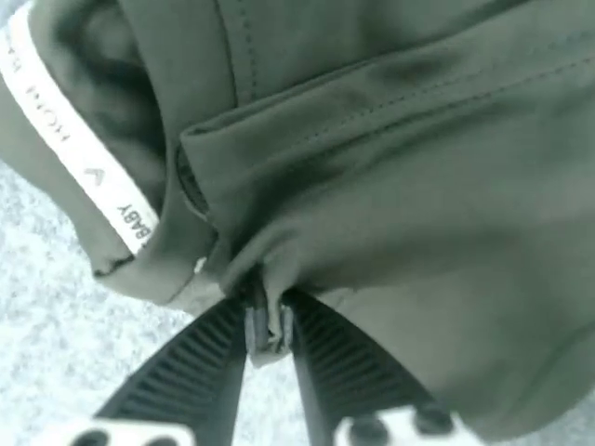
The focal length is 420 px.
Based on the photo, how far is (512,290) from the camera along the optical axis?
13.4cm

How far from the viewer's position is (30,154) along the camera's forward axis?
0.095 m

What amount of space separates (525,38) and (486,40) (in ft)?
0.036

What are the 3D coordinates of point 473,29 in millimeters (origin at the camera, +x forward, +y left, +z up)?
(103, -44, 48)

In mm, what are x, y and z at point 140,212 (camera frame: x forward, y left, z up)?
(102, 37, 3)

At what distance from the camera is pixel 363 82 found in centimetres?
10.6

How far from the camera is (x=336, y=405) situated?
0.084 meters

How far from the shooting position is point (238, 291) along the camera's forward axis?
0.124 metres

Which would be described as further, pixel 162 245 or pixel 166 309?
pixel 166 309

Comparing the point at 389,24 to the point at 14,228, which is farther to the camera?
the point at 14,228

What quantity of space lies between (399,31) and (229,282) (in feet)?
0.265

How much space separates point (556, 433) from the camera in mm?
169

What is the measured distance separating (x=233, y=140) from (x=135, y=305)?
72 mm

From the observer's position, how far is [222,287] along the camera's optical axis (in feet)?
0.401

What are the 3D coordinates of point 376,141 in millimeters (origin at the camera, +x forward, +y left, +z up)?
(114, -22, 22)

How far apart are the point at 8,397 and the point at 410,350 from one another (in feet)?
0.488

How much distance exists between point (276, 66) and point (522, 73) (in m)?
0.064

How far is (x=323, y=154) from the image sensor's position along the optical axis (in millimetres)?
114

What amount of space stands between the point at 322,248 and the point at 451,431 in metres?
0.061

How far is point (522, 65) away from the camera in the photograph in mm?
109

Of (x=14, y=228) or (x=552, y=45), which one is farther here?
(x=14, y=228)
